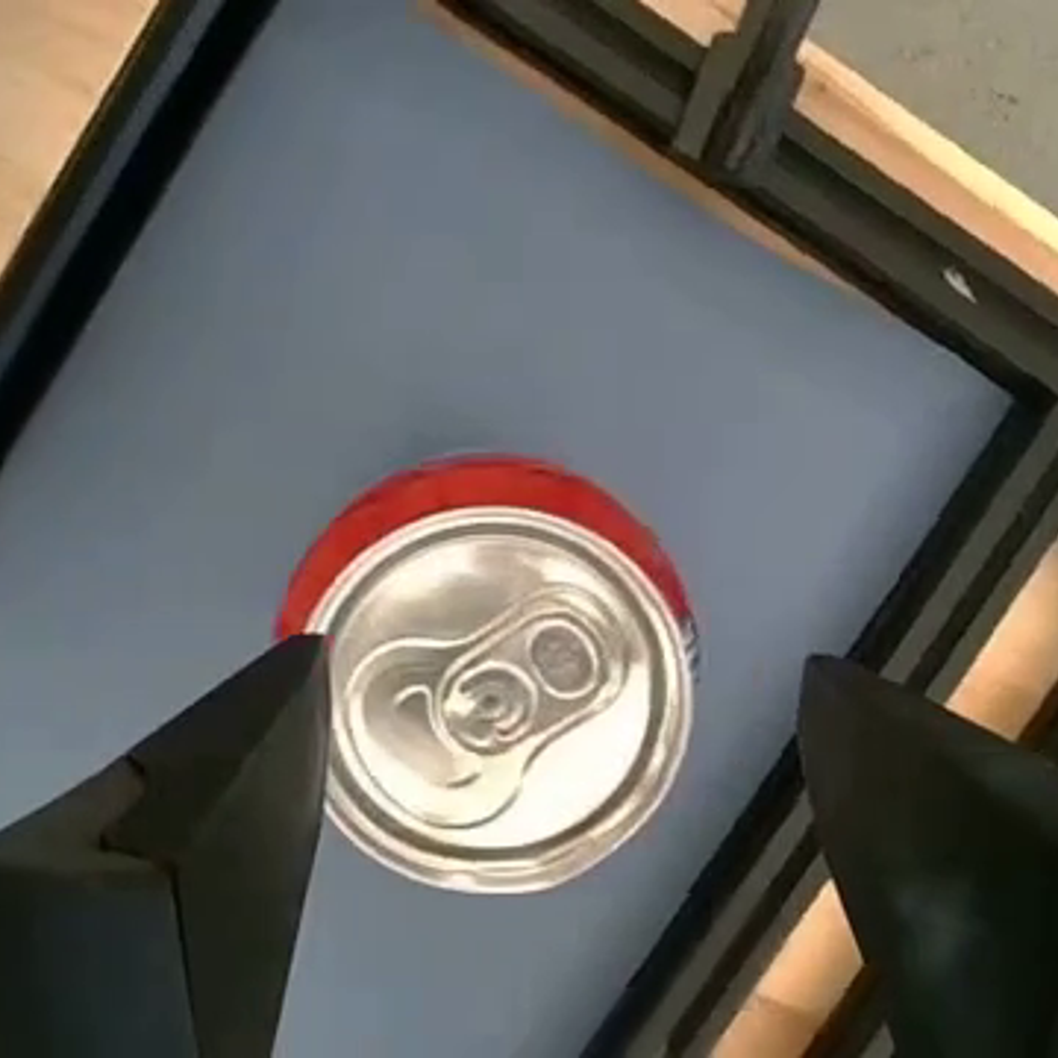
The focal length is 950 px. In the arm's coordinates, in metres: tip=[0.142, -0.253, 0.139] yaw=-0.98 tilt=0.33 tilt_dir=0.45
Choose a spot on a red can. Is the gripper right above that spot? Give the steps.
Red can: pixel (506, 706)
Spot straight below the gripper: (558, 672)
Offset right in the picture: about -0.006 m
Offset up in the picture: about -0.004 m
Picture right, in the arm's axes = (cos(yaw), sin(yaw)) = (cos(-0.98), sin(-0.98)) = (0.557, -0.830)
Picture up, in the arm's axes = (-sin(yaw), cos(yaw)) = (0.830, 0.557)
Move = offset right * picture right + offset up * picture up = -0.006 * (0.557, -0.830) + (-0.004) * (0.830, 0.557) = (-0.007, 0.003) m
Goal = tip + move = (0.142, -0.253) + (-0.007, 0.003) = (0.135, -0.250) m
Distance to move = sqrt((-0.007)^2 + 0.003^2) = 0.008 m
Lined up (within 0.02 m)? 0.008 < 0.02, so yes
